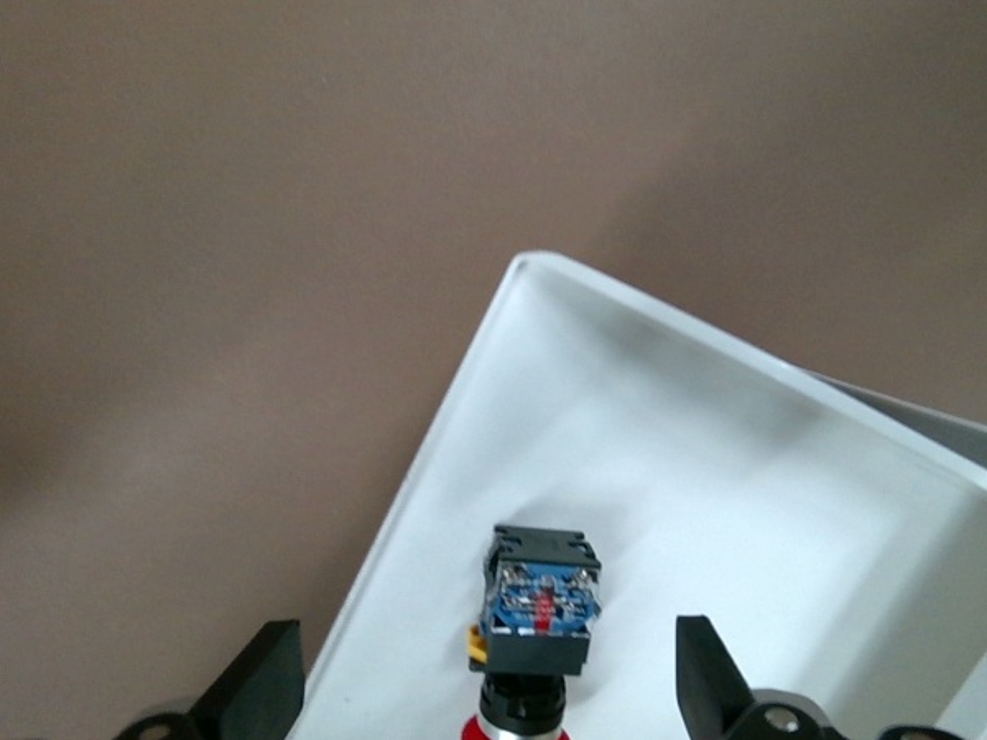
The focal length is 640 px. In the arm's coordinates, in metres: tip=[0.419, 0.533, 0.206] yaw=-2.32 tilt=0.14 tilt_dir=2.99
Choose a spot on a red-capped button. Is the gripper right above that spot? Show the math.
Red-capped button: at (537, 658)
Spot straight below the gripper: (483, 539)
Error right in the image ≈ 0.016 m
Error up in the image ≈ -0.032 m
Image right, in the arm's axes = (cos(yaw), sin(yaw)) = (cos(-2.32), sin(-2.32)) = (-0.681, -0.732)
Image up, in the arm's axes = (-sin(yaw), cos(yaw)) = (0.732, -0.681)
Move = error right × image right + error up × image up = 0.016 × (-0.681, -0.732) + (-0.032) × (0.732, -0.681) = (-0.034, 0.010) m
Target = tip + move = (0.419, 0.533) + (-0.034, 0.010) = (0.385, 0.543) m
Length of the move = √((-0.034)² + 0.010²) = 0.035 m
Lined up (within 0.02 m)? 0.035 ≥ 0.02, so no
